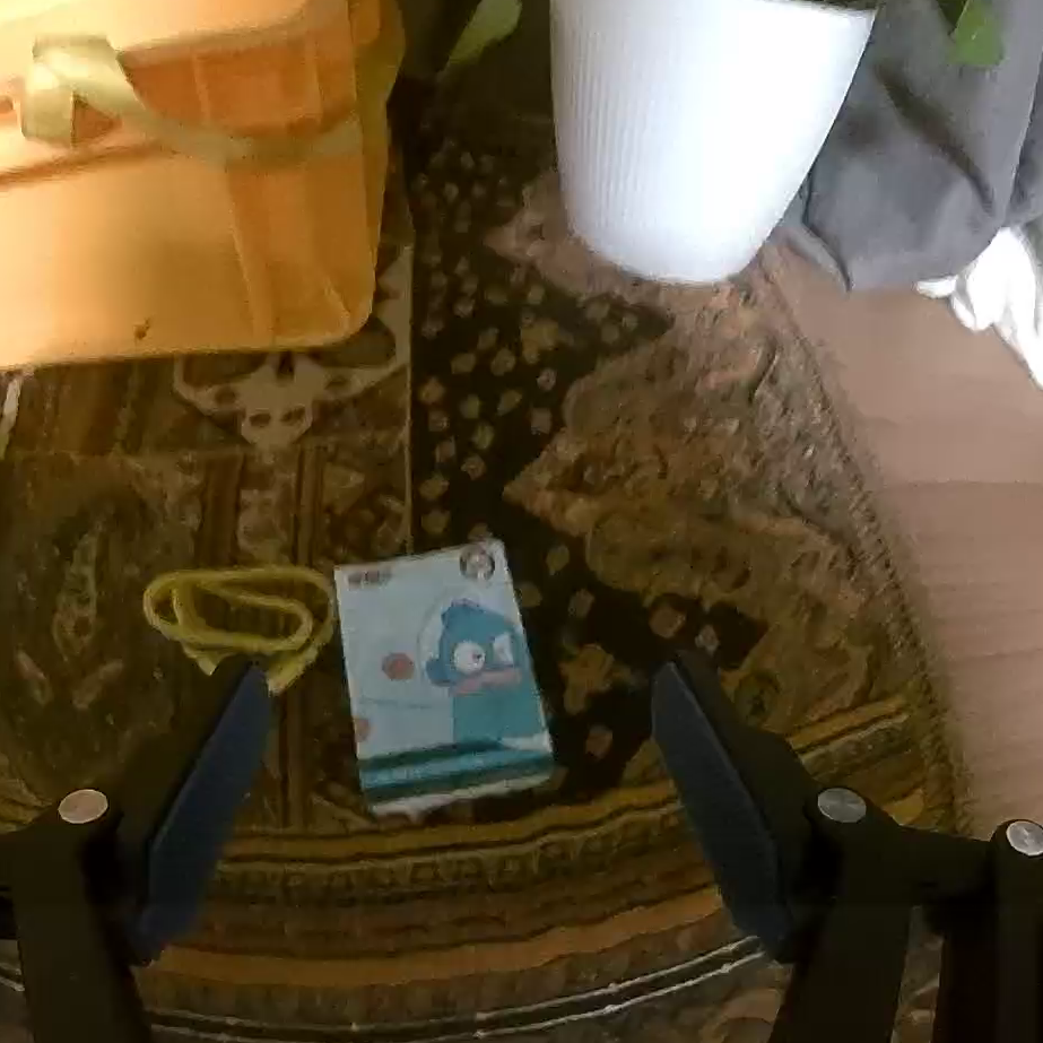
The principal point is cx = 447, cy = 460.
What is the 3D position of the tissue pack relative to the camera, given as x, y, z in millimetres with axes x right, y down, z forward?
-4, 54, 187
